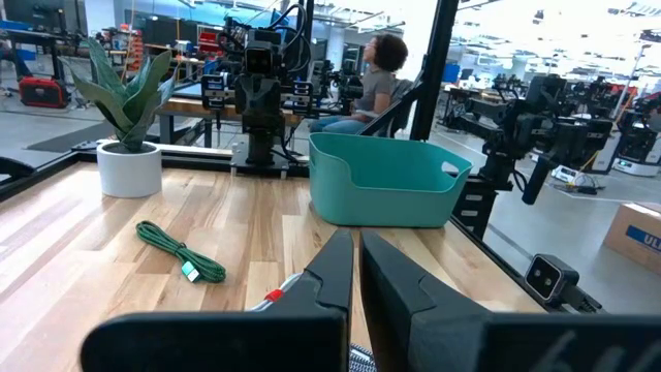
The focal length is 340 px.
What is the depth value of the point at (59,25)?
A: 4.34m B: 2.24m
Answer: A
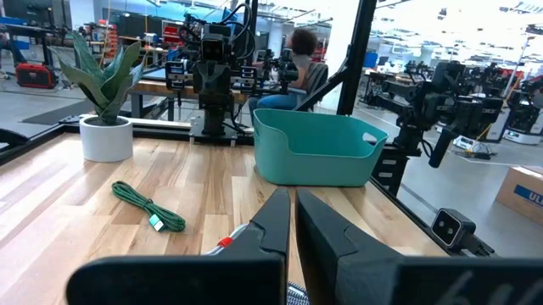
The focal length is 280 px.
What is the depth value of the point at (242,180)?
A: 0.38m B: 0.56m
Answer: B
